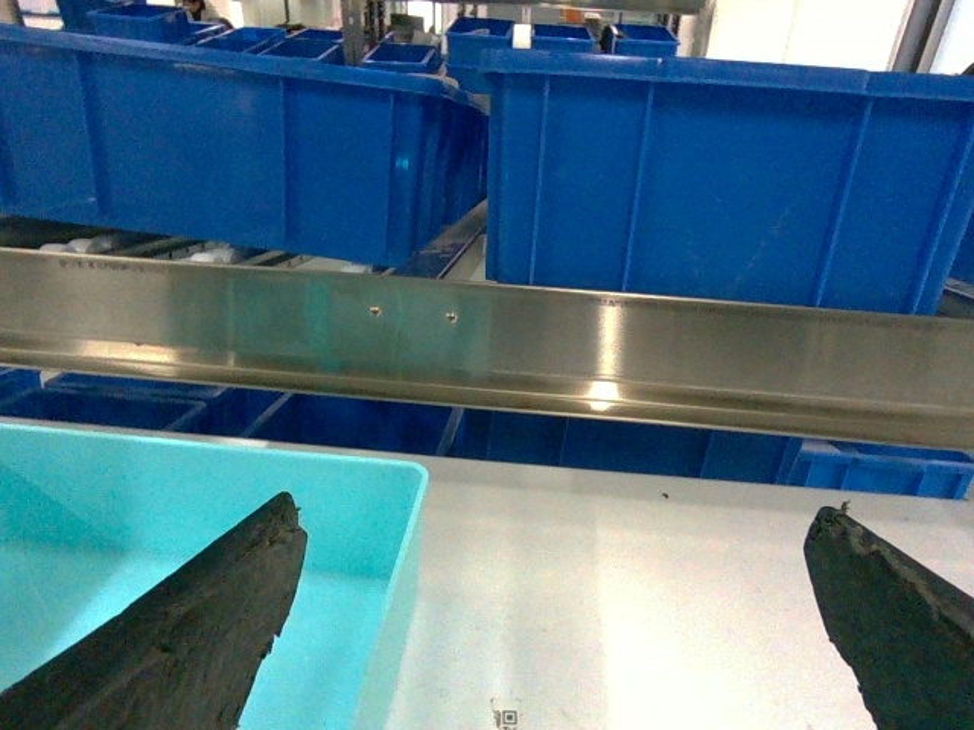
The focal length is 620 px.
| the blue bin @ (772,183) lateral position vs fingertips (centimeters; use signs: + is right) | 16.5 |
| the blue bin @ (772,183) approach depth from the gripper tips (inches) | 13.6 |
